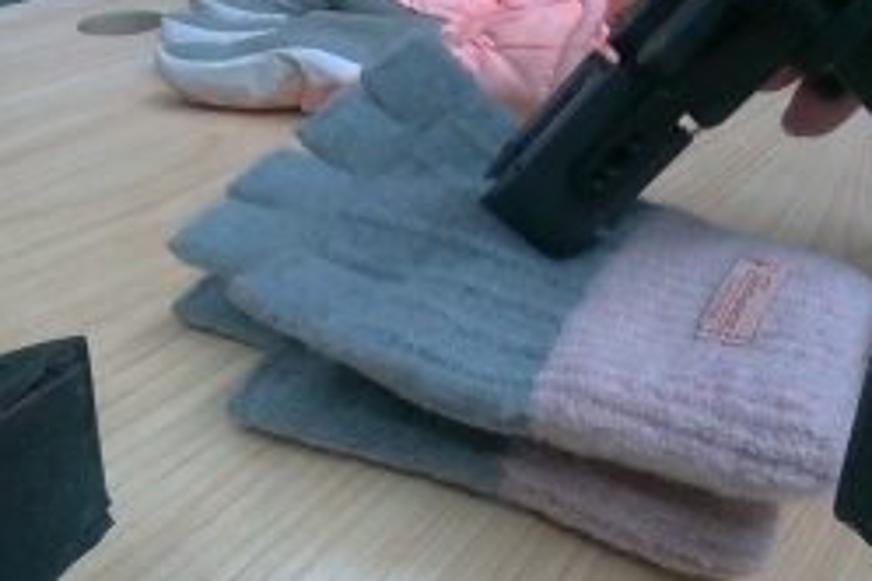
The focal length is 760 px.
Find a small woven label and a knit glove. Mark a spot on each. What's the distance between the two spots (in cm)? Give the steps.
Small woven label: pixel (758, 278), depth ≈ 15.1 cm
Knit glove: pixel (695, 530), depth ≈ 14.2 cm
Gap in the image plane ≈ 5.1 cm
Depth gap = 15.1 − 14.2 = 0.9 cm
Distance = √(gap in the image plane² + depth gap²) = √(5.1² + 0.9²) = 5.2 cm
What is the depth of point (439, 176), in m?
0.19
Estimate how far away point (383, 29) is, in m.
0.31
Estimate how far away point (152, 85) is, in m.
0.35
